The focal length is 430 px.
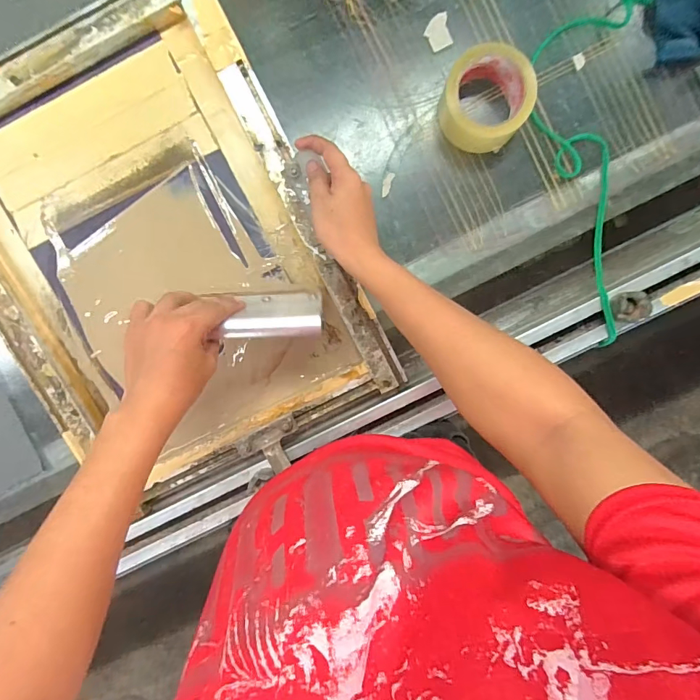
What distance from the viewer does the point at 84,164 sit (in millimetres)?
512

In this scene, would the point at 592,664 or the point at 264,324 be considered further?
the point at 264,324

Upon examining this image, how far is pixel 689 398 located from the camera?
4.068ft

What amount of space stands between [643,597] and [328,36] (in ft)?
2.005

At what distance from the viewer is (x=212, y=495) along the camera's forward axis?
1.810ft

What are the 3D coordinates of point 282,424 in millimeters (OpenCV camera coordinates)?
(-85, 94, 541)

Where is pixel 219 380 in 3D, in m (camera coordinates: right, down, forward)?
(-0.169, 0.040, 0.557)

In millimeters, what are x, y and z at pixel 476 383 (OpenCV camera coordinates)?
(107, 28, 362)

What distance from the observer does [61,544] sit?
31.4 centimetres

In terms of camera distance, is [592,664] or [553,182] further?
[553,182]

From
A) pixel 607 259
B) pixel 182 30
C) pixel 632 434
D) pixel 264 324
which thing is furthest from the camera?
pixel 632 434

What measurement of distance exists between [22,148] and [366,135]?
16.09 inches

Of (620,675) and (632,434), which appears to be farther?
(632,434)

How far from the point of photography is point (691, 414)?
1.249 m

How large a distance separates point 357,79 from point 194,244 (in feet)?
0.942

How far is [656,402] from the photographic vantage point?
4.070 ft

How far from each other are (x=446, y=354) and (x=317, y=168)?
24.3 centimetres

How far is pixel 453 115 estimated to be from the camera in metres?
0.503

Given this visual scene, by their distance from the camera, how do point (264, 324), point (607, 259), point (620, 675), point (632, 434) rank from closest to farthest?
1. point (620, 675)
2. point (264, 324)
3. point (607, 259)
4. point (632, 434)

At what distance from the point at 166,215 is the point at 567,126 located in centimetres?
51.1

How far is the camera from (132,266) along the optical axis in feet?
1.790

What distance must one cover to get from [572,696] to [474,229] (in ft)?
1.591

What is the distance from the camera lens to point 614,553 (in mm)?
229
